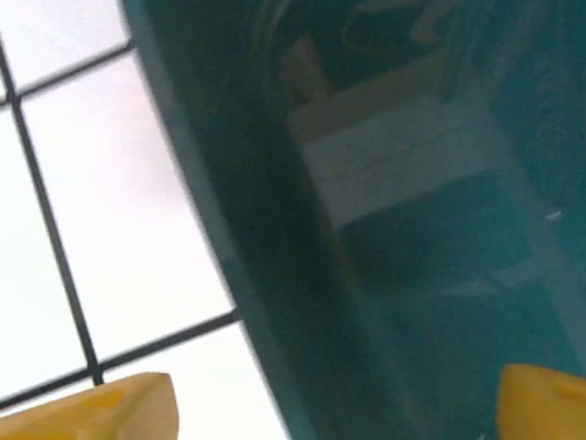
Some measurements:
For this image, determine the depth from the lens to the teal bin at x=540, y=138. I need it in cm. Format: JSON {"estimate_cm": 16.2}
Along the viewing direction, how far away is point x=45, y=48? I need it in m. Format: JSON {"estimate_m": 0.196}
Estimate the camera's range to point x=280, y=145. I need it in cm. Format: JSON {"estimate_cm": 17.4}
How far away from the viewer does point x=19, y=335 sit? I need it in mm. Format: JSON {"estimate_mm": 188}
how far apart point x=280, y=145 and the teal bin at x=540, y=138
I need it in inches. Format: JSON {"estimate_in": 3.2}
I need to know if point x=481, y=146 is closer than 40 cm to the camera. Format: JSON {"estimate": true}
